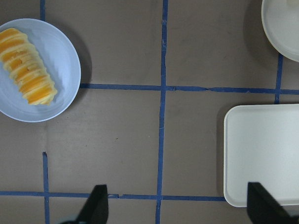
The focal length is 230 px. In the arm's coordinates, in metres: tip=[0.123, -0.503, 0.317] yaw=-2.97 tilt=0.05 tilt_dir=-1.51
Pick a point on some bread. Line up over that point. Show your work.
Bread: at (27, 66)
Going straight down, the gripper lands at: (164, 124)
Offset right in the picture ≈ -0.252 m
Offset up in the picture ≈ 0.119 m
Picture right, in the arm's axes = (cos(yaw), sin(yaw)) = (cos(-2.97), sin(-2.97)) = (-0.985, -0.171)
Picture up, in the arm's axes = (-sin(yaw), cos(yaw)) = (0.171, -0.985)
Move = offset right · picture right + offset up · picture up = -0.252 · (-0.985, -0.171) + 0.119 · (0.171, -0.985) = (0.269, -0.074) m
New position = tip + move = (0.123, -0.503) + (0.269, -0.074) = (0.392, -0.577) m
Length of the move = √(0.269² + (-0.074)²) = 0.279 m
Lined up already (within 0.02 m)? 0.279 ≥ 0.02, so no
